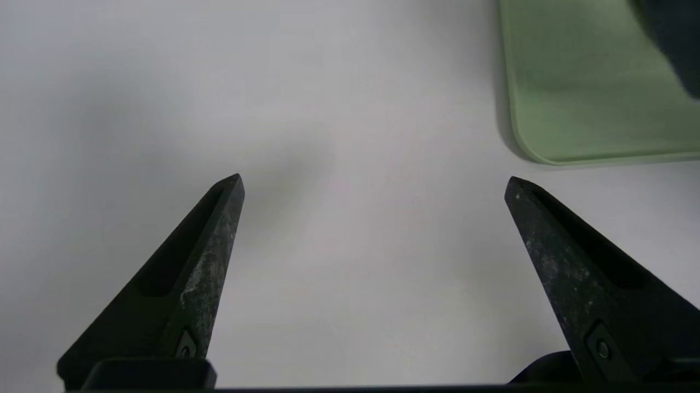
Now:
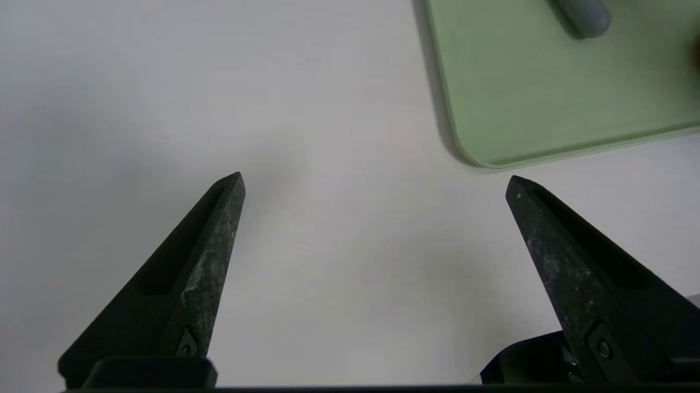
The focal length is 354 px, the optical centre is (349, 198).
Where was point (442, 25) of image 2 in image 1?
[512, 14]
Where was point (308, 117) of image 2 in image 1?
[366, 94]
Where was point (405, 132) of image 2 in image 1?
[463, 120]
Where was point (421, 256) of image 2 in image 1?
[465, 249]
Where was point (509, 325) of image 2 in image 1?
[552, 334]
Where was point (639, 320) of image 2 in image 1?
on the gripper
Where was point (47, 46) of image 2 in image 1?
[123, 0]
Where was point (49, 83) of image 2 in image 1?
[120, 35]
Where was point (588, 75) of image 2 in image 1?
[667, 80]
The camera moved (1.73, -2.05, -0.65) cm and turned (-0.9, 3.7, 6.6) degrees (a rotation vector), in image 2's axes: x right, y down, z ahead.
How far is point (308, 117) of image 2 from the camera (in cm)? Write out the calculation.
Match in image 1: (366, 94)
Lens distortion: small
Without the rotation = (366, 94) rotated by (0.9, -3.7, -6.6) degrees = (331, 88)
Parallax in y = 88 - 117 = -29 px
Pixels from centre = 88 - 198 = -110 px
Depth = (focal length * move down - pixels from centre * move ahead) / parallax = (354 * (-2.05) - (-110) * (-0.65)) / (-29) = (-725.7 - 71.5) / (-29) = -797.2 / (-29) = 27.5 cm
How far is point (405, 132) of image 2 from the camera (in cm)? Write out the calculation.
Match in image 1: (463, 120)
Lens distortion: small
Without the rotation = (463, 120) rotated by (0.9, -3.7, -6.6) degrees = (429, 104)
Parallax in y = 104 - 132 = -28 px
Pixels from centre = 104 - 198 = -94 px
Depth = (focal length * move down - pixels from centre * move ahead) / parallax = (354 * (-2.05) - (-94) * (-0.65)) / (-28) = (-725.7 - 61.1) / (-28) = -786.8 / (-28) = 28.1 cm
